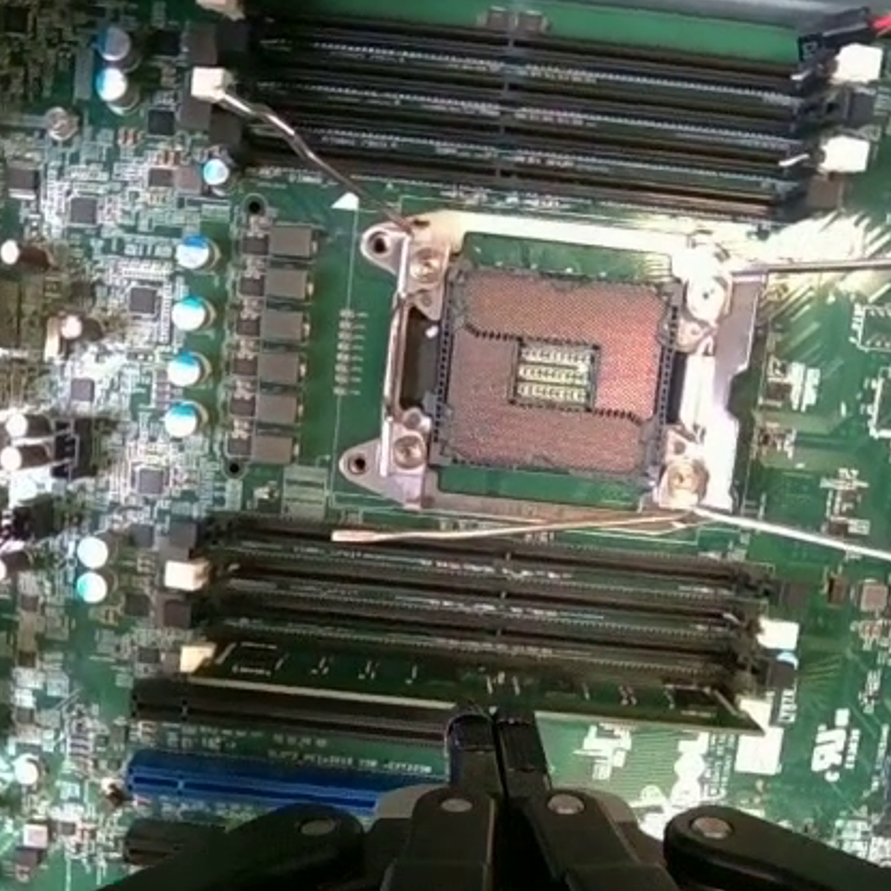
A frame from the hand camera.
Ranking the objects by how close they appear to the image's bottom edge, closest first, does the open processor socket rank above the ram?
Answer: No
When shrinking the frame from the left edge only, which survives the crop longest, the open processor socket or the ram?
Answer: The open processor socket
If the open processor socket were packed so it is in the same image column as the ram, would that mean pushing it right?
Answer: No
